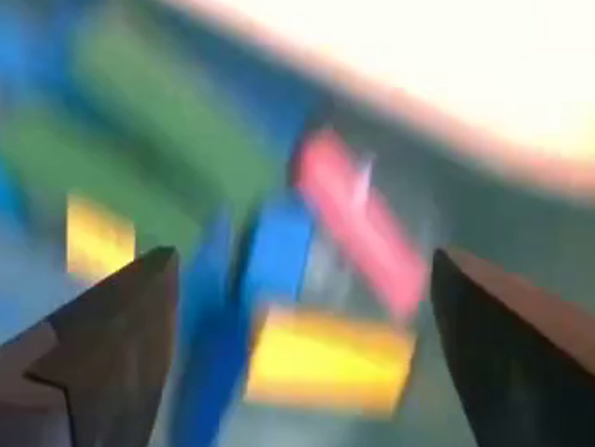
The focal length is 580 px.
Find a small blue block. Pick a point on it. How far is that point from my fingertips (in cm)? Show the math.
Where the fingertips would meet: pixel (307, 266), depth ≈ 10.9 cm
Small blue block: pixel (218, 351), depth ≈ 23.9 cm
Ahead = object depth − fingertip depth = 23.9 − 10.9 = 13.0 cm
Right of the fingertips ≈ -2.4 cm
Down from the fingertips ≈ 5.8 cm
Total distance = √(ahead² + right² + down²) = √(13.0² + (-2.4)² + 5.8²) = 14.4 cm
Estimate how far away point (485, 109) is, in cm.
25.0
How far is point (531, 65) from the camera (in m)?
0.249
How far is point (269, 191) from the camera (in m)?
0.234
